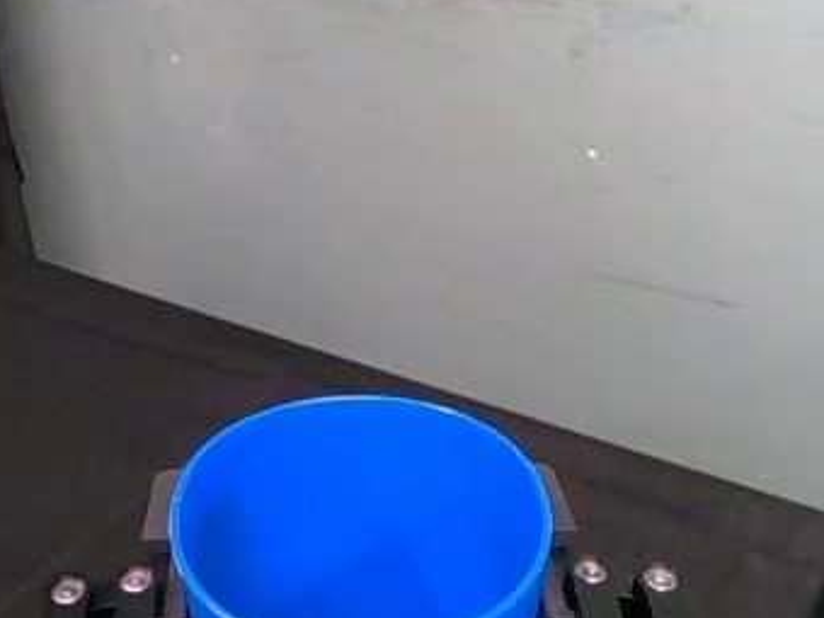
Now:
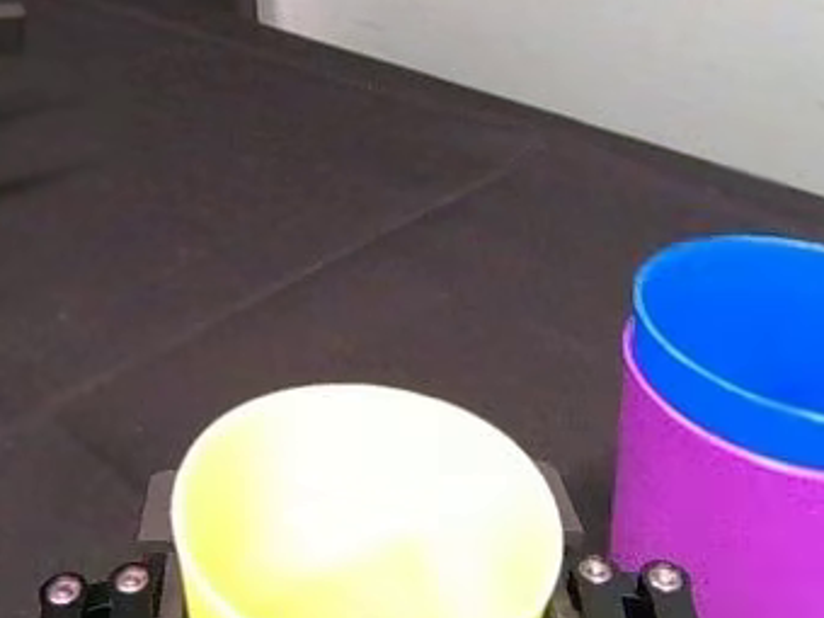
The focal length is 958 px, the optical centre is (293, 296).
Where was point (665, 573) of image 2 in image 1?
on the gripper
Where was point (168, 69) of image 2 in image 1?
out of view
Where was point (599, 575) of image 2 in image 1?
on the gripper
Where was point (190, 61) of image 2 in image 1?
out of view
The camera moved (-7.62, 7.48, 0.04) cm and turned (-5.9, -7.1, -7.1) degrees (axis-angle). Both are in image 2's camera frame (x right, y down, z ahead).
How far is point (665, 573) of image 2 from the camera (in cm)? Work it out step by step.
In image 1: it moves with the camera, so can't triangulate
Depth by eye ≈ 15.6 cm
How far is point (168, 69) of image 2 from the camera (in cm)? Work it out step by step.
In image 1: out of view, so can't triangulate
Depth by eye ≈ 58.4 cm
